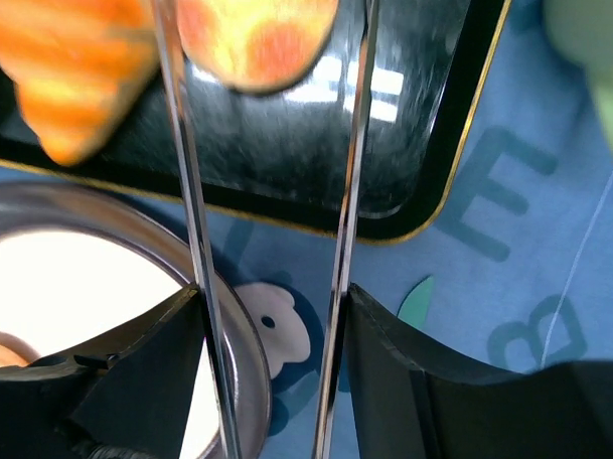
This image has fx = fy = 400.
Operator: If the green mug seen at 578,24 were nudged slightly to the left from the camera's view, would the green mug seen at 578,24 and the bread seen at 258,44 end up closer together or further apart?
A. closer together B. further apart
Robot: A
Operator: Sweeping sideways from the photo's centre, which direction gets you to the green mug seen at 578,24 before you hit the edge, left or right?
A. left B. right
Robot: B
